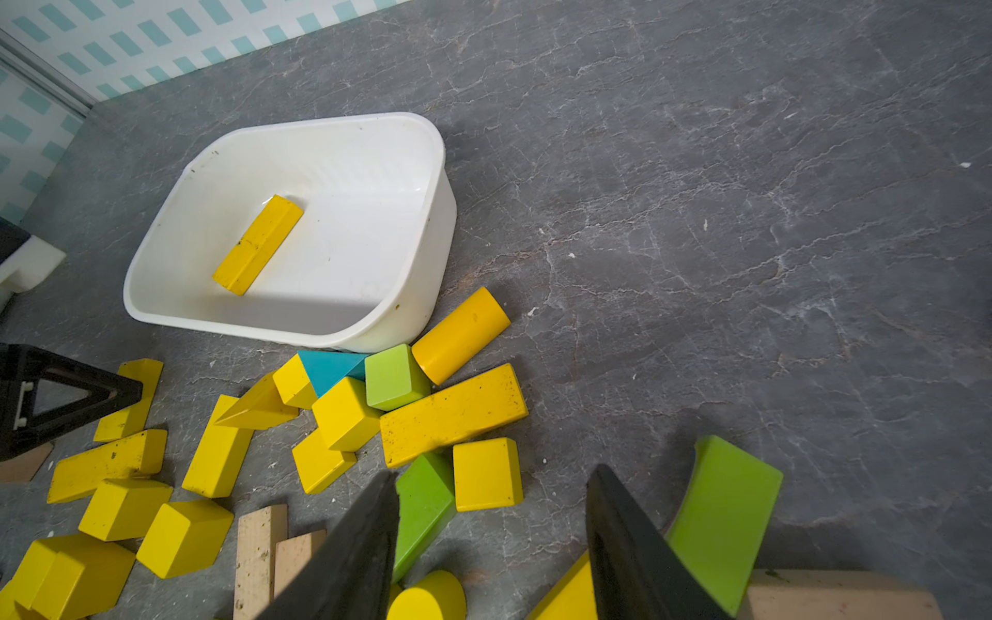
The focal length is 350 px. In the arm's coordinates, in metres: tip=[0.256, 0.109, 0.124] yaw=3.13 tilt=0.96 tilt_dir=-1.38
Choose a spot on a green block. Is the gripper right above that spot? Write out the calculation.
Green block: at (424, 499)
Where the gripper would land: (544, 493)
Error right in the picture ≈ -0.059 m
Error up in the picture ≈ -0.004 m
Picture right, in the arm's axes = (cos(yaw), sin(yaw)) = (cos(3.13), sin(3.13)) = (-1.000, 0.012)
Picture up, in the arm's axes = (-sin(yaw), cos(yaw)) = (-0.012, -1.000)
Move = error right × picture right + error up × picture up = -0.059 × (-1.000, 0.012) + (-0.004) × (-0.012, -1.000) = (0.059, 0.003) m
Target = tip + move = (0.256, 0.109) + (0.059, 0.003) = (0.315, 0.112) m
Distance to move = √(0.059² + 0.003²) = 0.059 m
Lined up (within 0.02 m)? 0.059 ≥ 0.02, so no
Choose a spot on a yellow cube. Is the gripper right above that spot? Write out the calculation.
Yellow cube: at (486, 486)
Where the gripper would land: (544, 493)
Error right in the picture ≈ -0.025 m
Error up in the picture ≈ 0.002 m
Picture right, in the arm's axes = (cos(yaw), sin(yaw)) = (cos(3.13), sin(3.13)) = (-1.000, 0.012)
Picture up, in the arm's axes = (-sin(yaw), cos(yaw)) = (-0.012, -1.000)
Move = error right × picture right + error up × picture up = -0.025 × (-1.000, 0.012) + 0.002 × (-0.012, -1.000) = (0.025, -0.002) m
Target = tip + move = (0.256, 0.109) + (0.025, -0.002) = (0.281, 0.107) m
Distance to move = √(0.025² + (-0.002)²) = 0.025 m
Lined up (within 0.02 m)? 0.025 ≥ 0.02, so no
